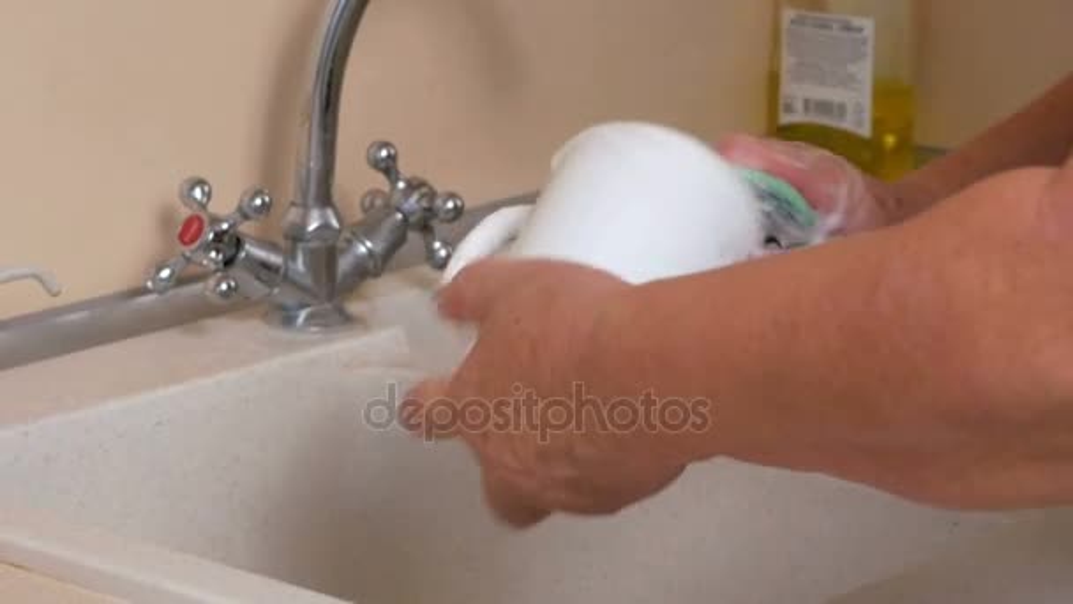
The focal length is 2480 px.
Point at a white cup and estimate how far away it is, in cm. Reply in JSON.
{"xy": [627, 207], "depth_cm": 92.8}
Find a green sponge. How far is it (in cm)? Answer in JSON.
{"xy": [784, 209], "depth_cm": 97.9}
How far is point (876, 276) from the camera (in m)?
0.75
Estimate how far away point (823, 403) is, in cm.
76.7
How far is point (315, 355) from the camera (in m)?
1.19
